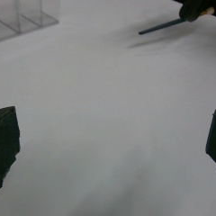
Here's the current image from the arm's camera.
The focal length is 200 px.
Query: i need the depth for pixel <68, 97>
Result: 8.5 inches.
Query: Looking at this photo, is pixel <190, 176> farther from the camera than pixel <98, 198>?
Result: Yep.
Query: How far into the scene is pixel <85, 200>, counting from the camera?
Result: 5.8 inches.
Query: Compared with pixel <85, 32>, is pixel <147, 177> farther from the camera?
Result: Nope.
Query: depth of pixel <177, 102>
Result: 9.9 inches.
Query: Please determine how far apart pixel <177, 102> and pixel <98, 198> are.
Result: 6.2 inches.
